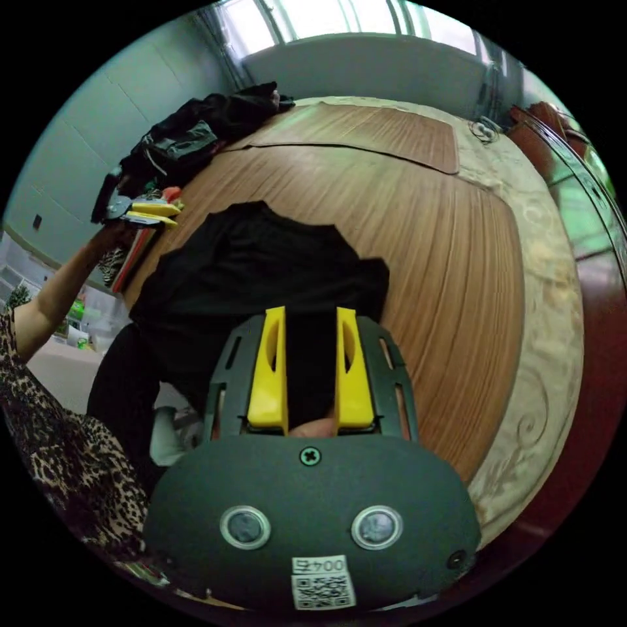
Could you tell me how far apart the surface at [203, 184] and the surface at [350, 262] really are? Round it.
approx. 0.84 m
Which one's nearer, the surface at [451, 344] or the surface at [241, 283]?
the surface at [451, 344]
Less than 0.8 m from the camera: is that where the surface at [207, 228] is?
yes
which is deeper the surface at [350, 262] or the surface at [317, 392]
the surface at [350, 262]
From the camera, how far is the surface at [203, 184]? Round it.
approx. 0.63 m
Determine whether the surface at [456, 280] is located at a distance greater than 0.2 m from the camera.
yes
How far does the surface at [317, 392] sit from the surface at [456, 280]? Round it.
approx. 0.38 m
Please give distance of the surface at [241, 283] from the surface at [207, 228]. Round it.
approx. 0.29 m
